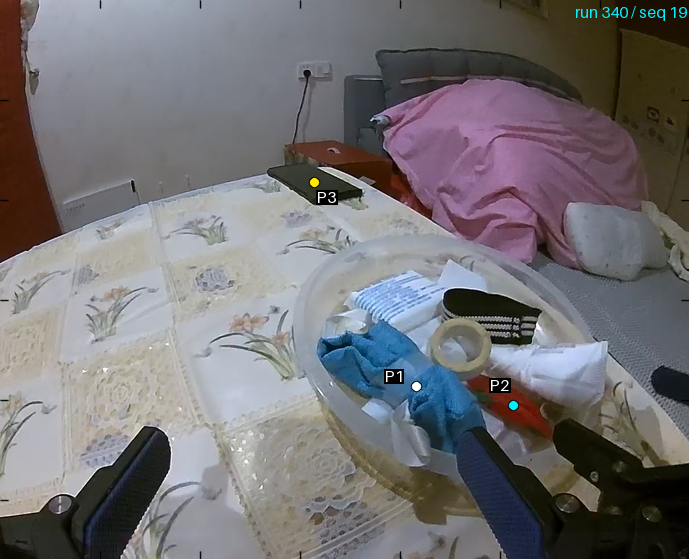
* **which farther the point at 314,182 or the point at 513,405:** The point at 314,182
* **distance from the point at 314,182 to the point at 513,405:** 408 mm
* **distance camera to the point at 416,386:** 166 mm
